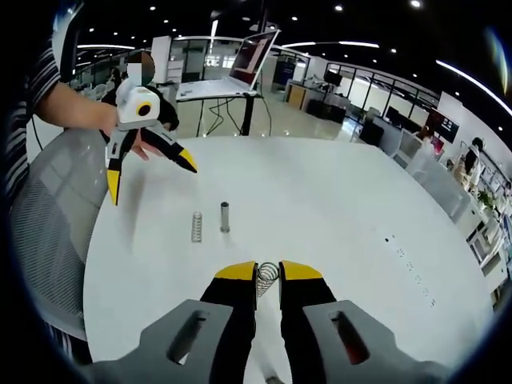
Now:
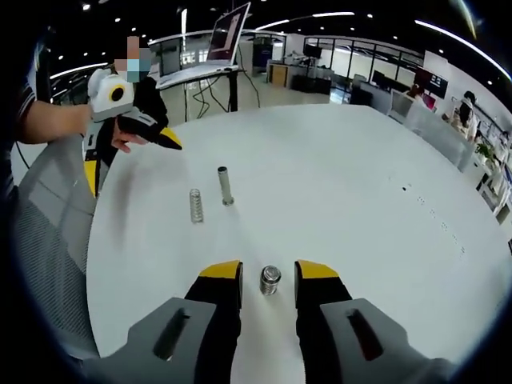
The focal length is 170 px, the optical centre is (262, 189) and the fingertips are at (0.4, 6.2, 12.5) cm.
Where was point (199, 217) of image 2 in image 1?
[198, 237]
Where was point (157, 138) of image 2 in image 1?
[175, 157]
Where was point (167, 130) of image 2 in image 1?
[185, 153]
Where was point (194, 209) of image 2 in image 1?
[195, 229]
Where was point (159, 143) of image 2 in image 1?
[177, 162]
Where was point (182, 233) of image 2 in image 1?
[181, 250]
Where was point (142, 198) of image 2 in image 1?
[152, 206]
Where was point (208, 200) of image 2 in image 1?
[207, 224]
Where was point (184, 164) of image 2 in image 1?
[194, 182]
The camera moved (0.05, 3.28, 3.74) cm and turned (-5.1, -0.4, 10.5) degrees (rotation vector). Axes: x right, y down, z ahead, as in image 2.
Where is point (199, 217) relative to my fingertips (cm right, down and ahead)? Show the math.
Match in image 1: (198, 237)
Lens distortion: too large to triangulate
Estimated depth ≈ 21.4 cm
Right of the camera ≈ -8.4 cm
Down from the camera ≈ 3.6 cm
From the fingertips = (right, down, depth) − fingertips = (-8.4, 3.6, 21.4) − (0.4, 6.2, 12.5) = (-8.8, -2.6, 8.9) cm
Between the fingers? no
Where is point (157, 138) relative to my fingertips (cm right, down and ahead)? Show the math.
Match in image 1: (175, 157)
Lens distortion: too large to triangulate
Estimated depth ≈ 23.1 cm
Right of the camera ≈ -17.2 cm
Down from the camera ≈ -8.5 cm
From the fingertips = (right, down, depth) − fingertips = (-17.2, -8.5, 23.1) − (0.4, 6.2, 12.5) = (-17.6, -14.7, 10.6) cm
Between the fingers? no
